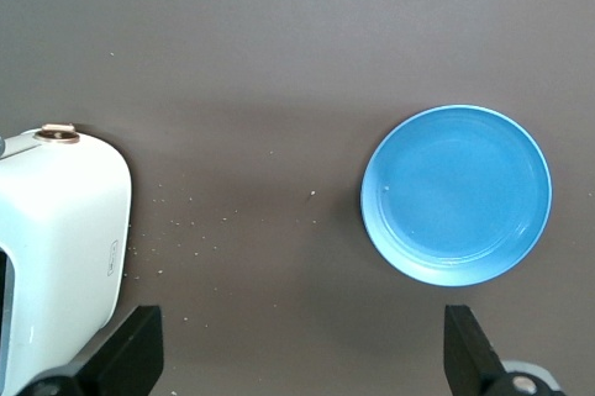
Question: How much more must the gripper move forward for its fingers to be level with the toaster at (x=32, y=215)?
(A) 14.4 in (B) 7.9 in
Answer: (B)

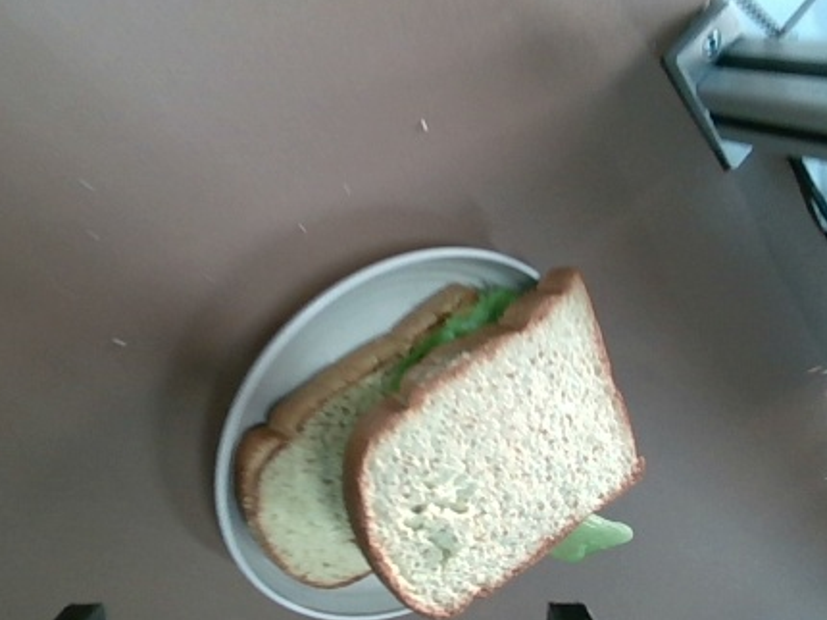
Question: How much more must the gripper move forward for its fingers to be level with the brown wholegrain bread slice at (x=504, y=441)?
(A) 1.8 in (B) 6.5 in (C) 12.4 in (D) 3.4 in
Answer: (B)

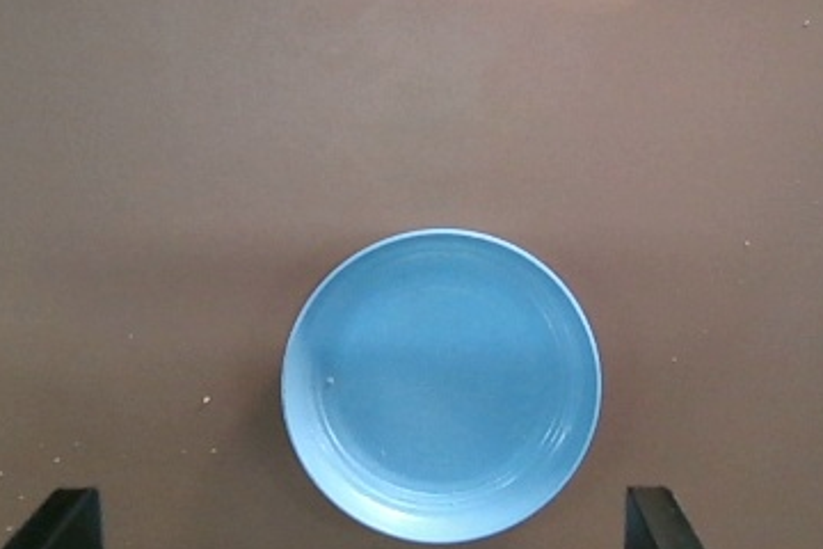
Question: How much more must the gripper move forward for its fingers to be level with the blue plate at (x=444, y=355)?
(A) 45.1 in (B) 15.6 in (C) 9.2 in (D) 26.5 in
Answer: (B)

